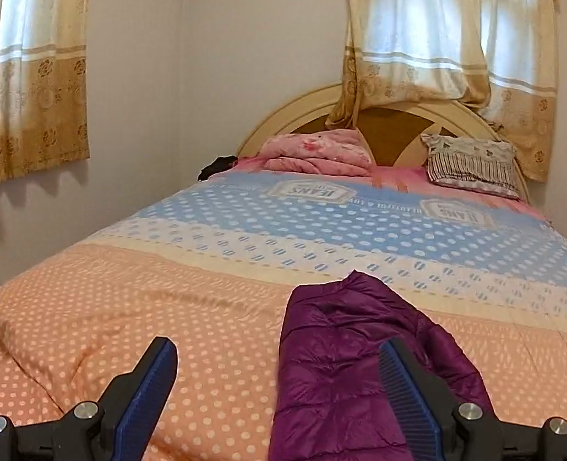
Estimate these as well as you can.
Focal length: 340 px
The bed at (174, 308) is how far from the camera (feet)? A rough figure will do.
2
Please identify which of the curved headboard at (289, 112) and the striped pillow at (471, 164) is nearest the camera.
striped pillow
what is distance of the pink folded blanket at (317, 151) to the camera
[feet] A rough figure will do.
5
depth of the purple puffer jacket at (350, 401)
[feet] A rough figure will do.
1
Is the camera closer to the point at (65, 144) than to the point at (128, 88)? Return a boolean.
True
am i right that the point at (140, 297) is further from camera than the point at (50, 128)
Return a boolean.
False
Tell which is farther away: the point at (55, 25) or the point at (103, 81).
point at (103, 81)
